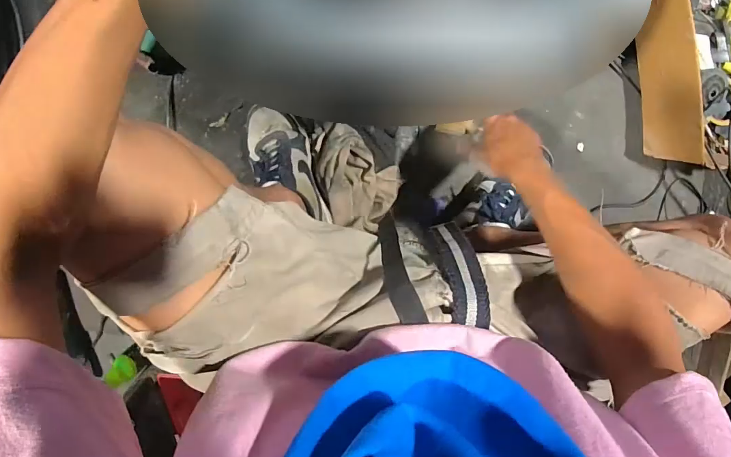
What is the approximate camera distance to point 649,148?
594 mm

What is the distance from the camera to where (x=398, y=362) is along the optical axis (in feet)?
0.80

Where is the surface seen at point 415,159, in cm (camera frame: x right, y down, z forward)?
(8.5, -11.7, 70.8)

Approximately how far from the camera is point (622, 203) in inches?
27.13

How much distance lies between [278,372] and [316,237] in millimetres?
141

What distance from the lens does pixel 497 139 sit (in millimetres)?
475

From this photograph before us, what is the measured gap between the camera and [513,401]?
0.700 ft

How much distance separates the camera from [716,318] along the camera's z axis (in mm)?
317

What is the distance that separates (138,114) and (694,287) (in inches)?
34.03

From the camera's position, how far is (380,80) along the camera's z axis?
0.64 meters

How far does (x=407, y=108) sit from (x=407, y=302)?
38.9 centimetres

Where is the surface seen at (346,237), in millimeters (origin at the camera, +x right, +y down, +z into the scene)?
(-21, 9, 453)

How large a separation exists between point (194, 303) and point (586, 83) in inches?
27.10

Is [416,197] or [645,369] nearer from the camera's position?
[645,369]

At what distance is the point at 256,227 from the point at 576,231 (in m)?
0.28

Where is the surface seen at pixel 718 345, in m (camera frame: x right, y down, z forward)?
(0.732, 0.221, 0.614)

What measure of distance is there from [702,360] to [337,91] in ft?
3.03

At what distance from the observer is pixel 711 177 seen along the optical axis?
65.6cm

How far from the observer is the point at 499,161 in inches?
17.98
